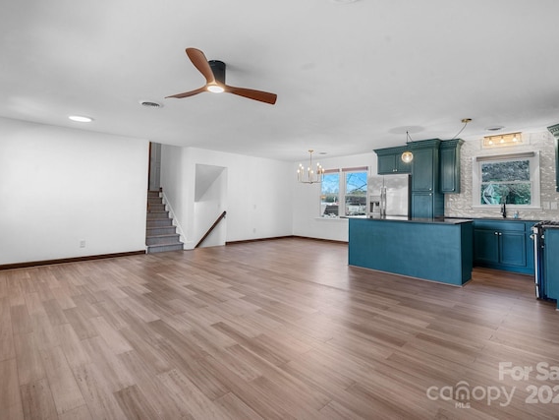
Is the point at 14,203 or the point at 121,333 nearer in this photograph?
the point at 121,333

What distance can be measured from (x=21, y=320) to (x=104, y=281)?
4.37 ft

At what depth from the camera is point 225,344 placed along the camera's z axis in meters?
2.34

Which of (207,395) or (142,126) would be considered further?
(142,126)

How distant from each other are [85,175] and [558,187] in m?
8.55

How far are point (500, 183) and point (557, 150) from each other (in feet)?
3.38

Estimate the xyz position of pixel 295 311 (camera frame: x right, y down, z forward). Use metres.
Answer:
(0.18, 1.11, 3.05)

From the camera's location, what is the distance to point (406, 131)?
5.16 meters

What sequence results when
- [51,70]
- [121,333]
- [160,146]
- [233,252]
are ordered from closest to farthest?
[121,333]
[51,70]
[233,252]
[160,146]

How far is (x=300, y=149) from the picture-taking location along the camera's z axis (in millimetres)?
7048

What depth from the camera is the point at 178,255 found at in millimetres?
6350

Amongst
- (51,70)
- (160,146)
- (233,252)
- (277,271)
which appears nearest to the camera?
(51,70)

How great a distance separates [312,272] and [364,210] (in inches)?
147

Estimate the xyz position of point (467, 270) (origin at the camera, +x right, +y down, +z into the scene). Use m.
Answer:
(2.89, 0.92, 4.20)

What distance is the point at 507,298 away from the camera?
3508 mm

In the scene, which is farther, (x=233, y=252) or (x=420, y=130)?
(x=233, y=252)

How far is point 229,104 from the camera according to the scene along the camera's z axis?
3.94 meters

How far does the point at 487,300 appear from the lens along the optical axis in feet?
11.2

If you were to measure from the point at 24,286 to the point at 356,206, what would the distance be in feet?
23.6

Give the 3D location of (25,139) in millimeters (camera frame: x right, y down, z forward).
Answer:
(-4497, -1251, 5024)

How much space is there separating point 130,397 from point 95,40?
2765 mm

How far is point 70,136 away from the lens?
546 cm

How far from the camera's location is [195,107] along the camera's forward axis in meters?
4.10
